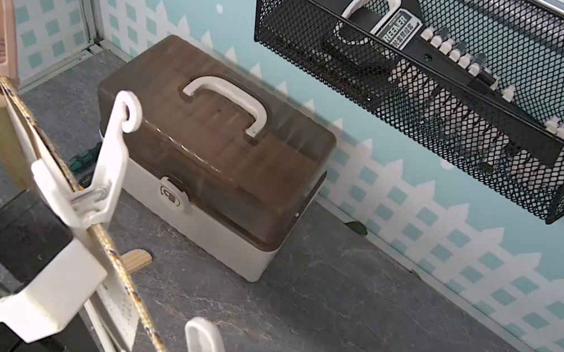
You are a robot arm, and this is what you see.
Judge whether pixel (213, 146) lies more than 25 cm away from the camera.
Answer:
yep
Estimate how far pixel (244, 333) lies from pixel (45, 303) in the physical scene. Use cm. Digits only.
Answer:
48.2
How much farther than pixel (456, 120) is pixel (198, 290) from the camera in cm? Digits only.
Answer:
19.9
Is pixel (519, 273) less than 100 cm out from the lens?
Answer:
yep
I want to know how far pixel (72, 79) is from the camera. Use cm. Digits only.
Answer:
79.8
Estimate the true distance between pixel (198, 290) and pixel (519, 273). Use cm. Digits only.
Answer:
52.5
Next, the distance between pixel (456, 120) and pixel (213, 146). Use cm. Digits only.
Answer:
27.9
Let me know the depth of pixel (45, 303). Use cm. Digits only.
Answer:
12.6
